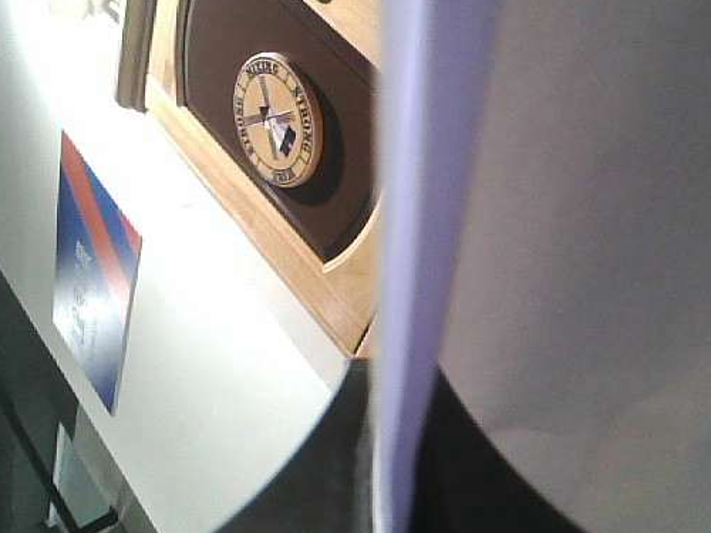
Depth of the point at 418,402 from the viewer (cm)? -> 9.9
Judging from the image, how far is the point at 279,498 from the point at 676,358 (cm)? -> 51.7
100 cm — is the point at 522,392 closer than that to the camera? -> Yes.
